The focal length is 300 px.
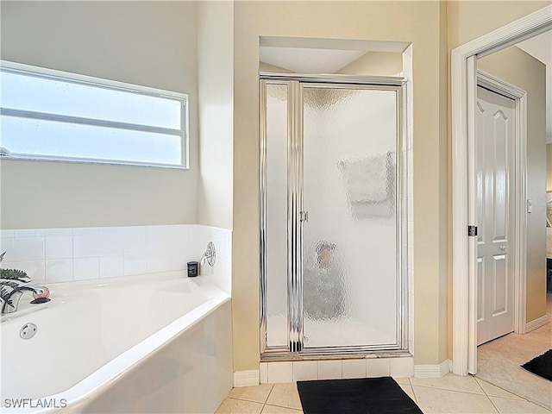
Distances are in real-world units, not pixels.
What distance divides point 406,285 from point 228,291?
4.10 feet

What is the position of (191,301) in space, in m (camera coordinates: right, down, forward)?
(-0.56, 0.63, 2.01)

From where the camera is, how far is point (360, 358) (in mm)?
2066

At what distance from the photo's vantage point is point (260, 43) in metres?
2.09

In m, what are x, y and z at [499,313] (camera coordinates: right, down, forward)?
(2.01, 0.96, 2.71)

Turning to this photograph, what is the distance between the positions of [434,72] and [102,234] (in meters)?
2.60

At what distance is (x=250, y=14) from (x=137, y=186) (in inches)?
57.2

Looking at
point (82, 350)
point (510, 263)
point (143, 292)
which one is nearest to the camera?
point (82, 350)

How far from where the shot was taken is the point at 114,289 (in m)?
2.06

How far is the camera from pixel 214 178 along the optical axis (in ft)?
7.40

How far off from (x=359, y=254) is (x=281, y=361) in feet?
2.95

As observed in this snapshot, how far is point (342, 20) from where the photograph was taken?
2.05 metres

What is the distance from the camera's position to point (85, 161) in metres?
2.11

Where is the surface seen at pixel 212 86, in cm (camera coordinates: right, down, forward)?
(-47, -90, 227)

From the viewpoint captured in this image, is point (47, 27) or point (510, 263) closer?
point (47, 27)

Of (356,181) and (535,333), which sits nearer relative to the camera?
(356,181)

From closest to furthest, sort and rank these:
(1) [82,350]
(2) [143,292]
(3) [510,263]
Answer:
1. (1) [82,350]
2. (2) [143,292]
3. (3) [510,263]

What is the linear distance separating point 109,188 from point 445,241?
95.2 inches

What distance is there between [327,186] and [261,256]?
2.19 ft

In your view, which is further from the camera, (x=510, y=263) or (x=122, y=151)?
(x=510, y=263)

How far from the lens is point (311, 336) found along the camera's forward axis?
211 cm

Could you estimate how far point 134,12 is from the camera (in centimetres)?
226

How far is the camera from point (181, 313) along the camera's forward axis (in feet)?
6.57
